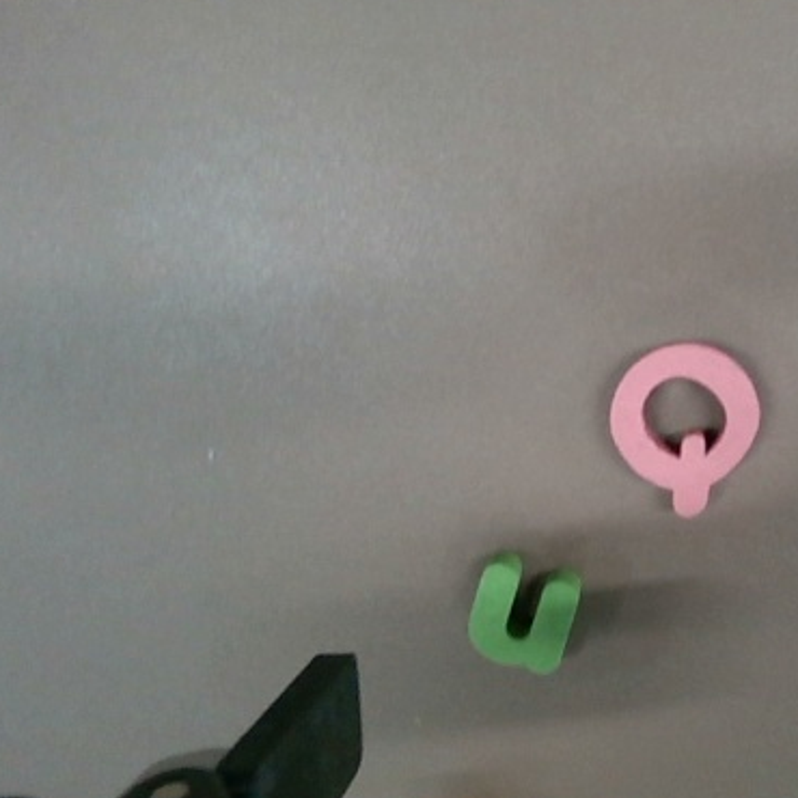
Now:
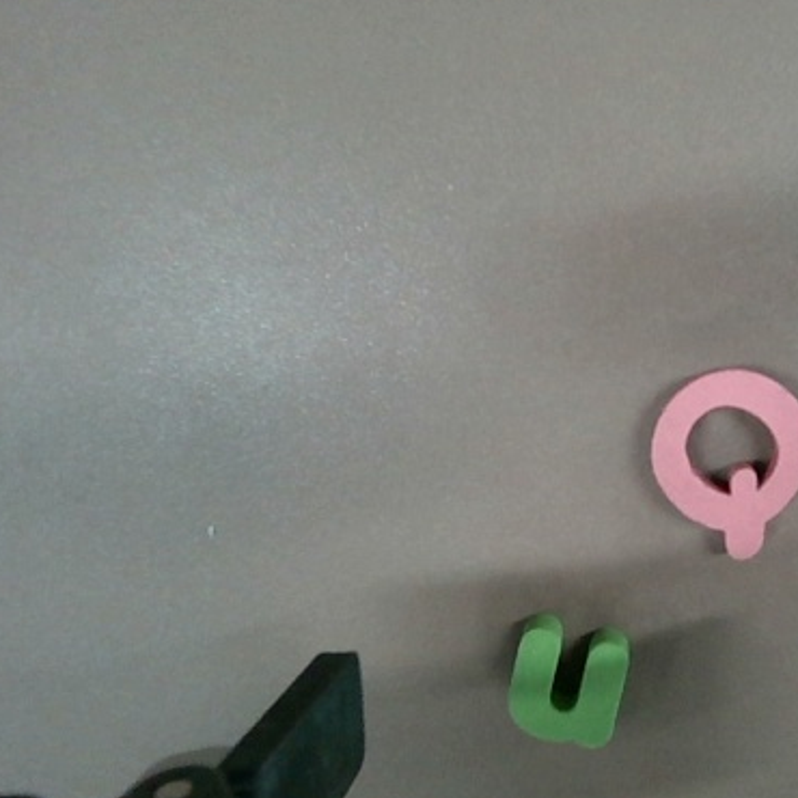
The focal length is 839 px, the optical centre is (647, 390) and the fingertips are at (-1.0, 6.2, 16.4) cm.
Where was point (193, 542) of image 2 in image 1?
[194, 464]
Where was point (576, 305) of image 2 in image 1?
[552, 273]
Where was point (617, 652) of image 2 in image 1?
[569, 591]
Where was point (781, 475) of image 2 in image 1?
[728, 443]
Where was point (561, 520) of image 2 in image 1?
[526, 469]
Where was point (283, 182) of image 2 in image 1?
[288, 141]
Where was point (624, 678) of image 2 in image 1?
[573, 614]
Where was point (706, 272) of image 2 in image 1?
[673, 251]
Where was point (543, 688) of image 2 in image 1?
[500, 617]
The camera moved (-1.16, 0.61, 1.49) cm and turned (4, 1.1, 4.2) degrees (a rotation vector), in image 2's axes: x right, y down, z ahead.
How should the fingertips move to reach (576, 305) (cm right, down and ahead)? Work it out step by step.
Same point in image 1: (552, 273)
Lens distortion: small
Corrected for the turn = (552, 273) rotated by (-4, -1.1, -4.2) degrees = (530, 340)
Shift in x = 530 − 576 = -46 px
Pixels from centre = 530 − 647 = -117 px
Depth = (focal length × move right − pixels from centre × move ahead) ÷ shift = (839 × (-1.16) − (-117) × 1.49) ÷ (-46) = (-973.24 − (-174.33)) ÷ (-46) = -798.91 ÷ (-46) = 17.4 cm
Right of the camera = (x − centre x) × depth ÷ focal length = (576 − 647) × 17.4 ÷ 839 = -1.5 cm
Down from the camera = (y − centre y) × depth ÷ focal length = (305 − 390) × 17.4 ÷ 839 = -1.8 cm
Offset = (right, down, depth) − fingertips = (-1.5, -1.8, 17.4) − (-1.0, 6.2, 16.4) = (-0.5, -8.0, 1.0) cm
Between the fingers? no
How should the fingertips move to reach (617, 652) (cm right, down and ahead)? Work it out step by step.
Same point in image 1: (569, 591)
Lens distortion: small
Corrected for the turn = (569, 591) rotated by (-4, -1.1, -4.2) degrees = (568, 660)
Shift in x = 568 − 617 = -49 px
Pixels from centre = 568 − 647 = -79 px
Depth = (focal length × move right − pixels from centre × move ahead) ÷ shift = (839 × (-1.16) − (-79) × 1.49) ÷ (-49) = (-973.24 − (-117.71)) ÷ (-49) = -855.53 ÷ (-49) = 17.5 cm
Right of the camera = (x − centre x) × depth ÷ focal length = (617 − 647) × 17.5 ÷ 839 = -0.6 cm
Down from the camera = (y − centre y) × depth ÷ focal length = (652 − 390) × 17.5 ÷ 839 = 5.5 cm
Offset = (right, down, depth) − fingertips = (-0.6, 5.5, 17.5) − (-1.0, 6.2, 16.4) = (0.4, -0.7, 1.1) cm
Between the fingers? maybe
